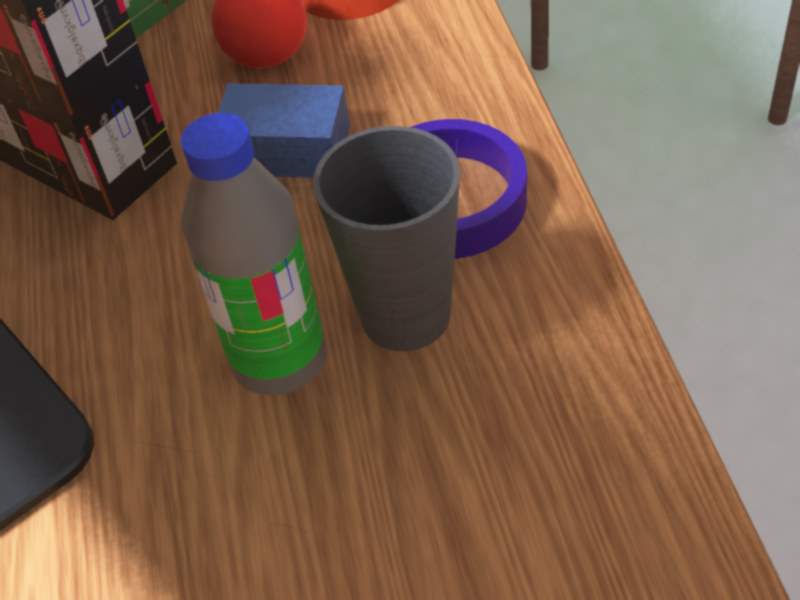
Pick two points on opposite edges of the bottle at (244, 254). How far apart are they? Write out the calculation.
Physical size: about 5.2 cm
Edge pixels: (196, 271), (300, 236)
Apparent size = sqrt((300 - 196)^2 + (271 - 236)^2) = 110 px
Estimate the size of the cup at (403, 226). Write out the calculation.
Physical size: about 11.8 cm
Edge pixels: (369, 129), (441, 333)
Apparent size = sqrt((441 - 369)^2 + (333 - 129)^2) = 216 px
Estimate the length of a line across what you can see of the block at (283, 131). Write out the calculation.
Physical size: about 5.7 cm
Edge pixels: (283, 176), (284, 85)
Apparent size = sqrt((284 - 283)^2 + (176 - 85)^2) = 91 px
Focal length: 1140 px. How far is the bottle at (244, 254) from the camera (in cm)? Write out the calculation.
Distance = focal length * physical size / apparent size = 1140 * 5.2 / 110 = 53.9 cm
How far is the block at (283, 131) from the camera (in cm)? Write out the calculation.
Distance = focal length * physical size / apparent size = 1140 * 5.7 / 91 = 71.4 cm
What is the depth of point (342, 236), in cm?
54.4
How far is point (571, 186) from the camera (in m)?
0.684
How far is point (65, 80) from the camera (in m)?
0.622
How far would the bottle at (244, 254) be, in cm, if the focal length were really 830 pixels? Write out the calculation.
Distance = focal length * physical size / apparent size = 830 * 5.2 / 110 = 39.2 cm
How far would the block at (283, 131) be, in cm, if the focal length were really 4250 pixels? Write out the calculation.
Distance = focal length * physical size / apparent size = 4250 * 5.7 / 91 = 266.2 cm
